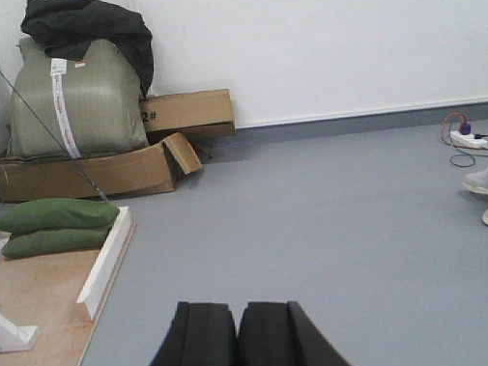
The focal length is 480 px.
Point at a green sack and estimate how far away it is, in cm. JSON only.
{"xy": [45, 213], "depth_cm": 189.7}
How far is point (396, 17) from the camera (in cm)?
251.0
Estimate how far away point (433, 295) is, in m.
1.49
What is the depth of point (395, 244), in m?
1.76
